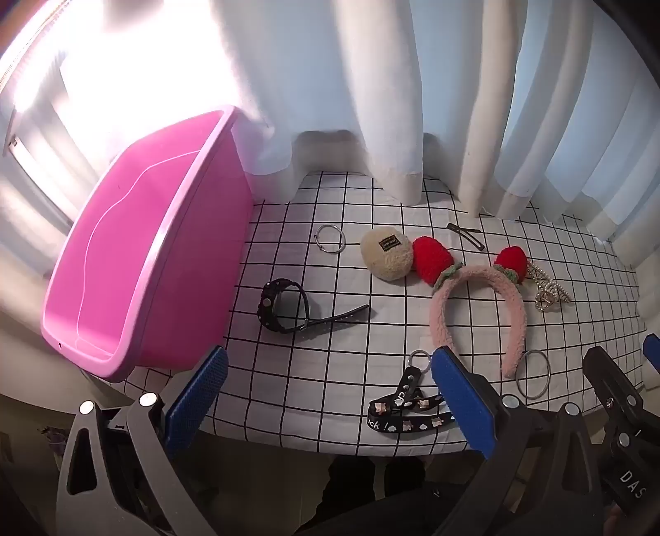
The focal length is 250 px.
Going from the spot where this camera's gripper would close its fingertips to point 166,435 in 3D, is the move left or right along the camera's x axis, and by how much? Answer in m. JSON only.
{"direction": "left", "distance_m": 0.050}

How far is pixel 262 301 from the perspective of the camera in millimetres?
286

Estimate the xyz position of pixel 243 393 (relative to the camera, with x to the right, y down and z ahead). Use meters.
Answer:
(-0.110, 0.147, 0.283)

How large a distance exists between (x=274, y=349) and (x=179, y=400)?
245 millimetres

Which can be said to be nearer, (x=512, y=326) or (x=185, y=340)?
(x=185, y=340)

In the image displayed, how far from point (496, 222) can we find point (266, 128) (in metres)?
0.389

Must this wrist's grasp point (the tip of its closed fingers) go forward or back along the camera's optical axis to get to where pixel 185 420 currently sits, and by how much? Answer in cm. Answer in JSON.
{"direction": "back", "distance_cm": 6.3}

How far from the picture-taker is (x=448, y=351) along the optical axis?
97mm

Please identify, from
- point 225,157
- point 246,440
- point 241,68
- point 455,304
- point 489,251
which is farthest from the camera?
point 489,251

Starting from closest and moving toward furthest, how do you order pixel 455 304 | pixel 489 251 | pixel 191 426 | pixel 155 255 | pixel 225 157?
pixel 191 426 → pixel 155 255 → pixel 225 157 → pixel 455 304 → pixel 489 251

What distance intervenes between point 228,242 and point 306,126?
223 millimetres

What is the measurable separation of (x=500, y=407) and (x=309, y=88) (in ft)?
1.322

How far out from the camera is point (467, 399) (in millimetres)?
73

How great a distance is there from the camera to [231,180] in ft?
1.021

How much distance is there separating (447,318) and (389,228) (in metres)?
0.142

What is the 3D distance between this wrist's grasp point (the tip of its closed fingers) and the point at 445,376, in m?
0.062

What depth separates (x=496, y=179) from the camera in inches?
12.21

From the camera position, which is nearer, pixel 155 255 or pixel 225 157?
pixel 155 255

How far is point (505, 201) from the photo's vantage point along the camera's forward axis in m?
0.320

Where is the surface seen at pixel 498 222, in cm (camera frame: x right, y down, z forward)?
(28.8, -9.3, 35.9)

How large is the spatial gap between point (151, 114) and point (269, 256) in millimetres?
338

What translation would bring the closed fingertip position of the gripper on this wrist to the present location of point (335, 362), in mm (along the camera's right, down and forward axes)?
(6, 69, 163)

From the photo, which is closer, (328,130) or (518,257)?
(518,257)

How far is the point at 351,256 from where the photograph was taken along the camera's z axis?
0.355m

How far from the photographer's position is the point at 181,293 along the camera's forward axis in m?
0.212

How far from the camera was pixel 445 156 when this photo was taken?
1.146 ft

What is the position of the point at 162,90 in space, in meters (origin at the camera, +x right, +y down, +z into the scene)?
(-0.277, -0.306, 0.260)
